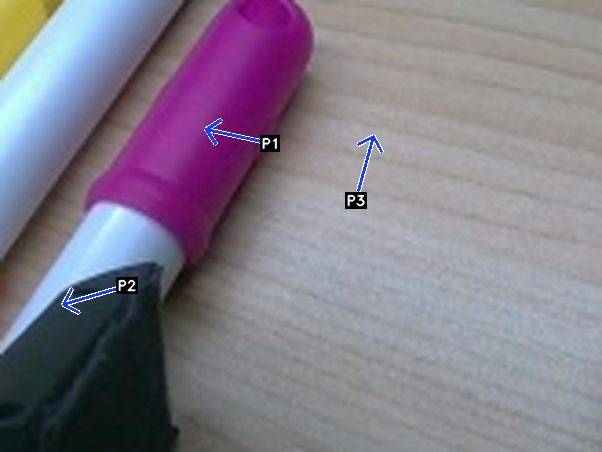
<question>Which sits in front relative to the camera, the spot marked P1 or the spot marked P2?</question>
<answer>the spot marked P2</answer>
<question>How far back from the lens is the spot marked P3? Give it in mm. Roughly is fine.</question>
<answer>roughly 130mm</answer>
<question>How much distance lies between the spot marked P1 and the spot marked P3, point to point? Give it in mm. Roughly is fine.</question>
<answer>roughly 30mm</answer>
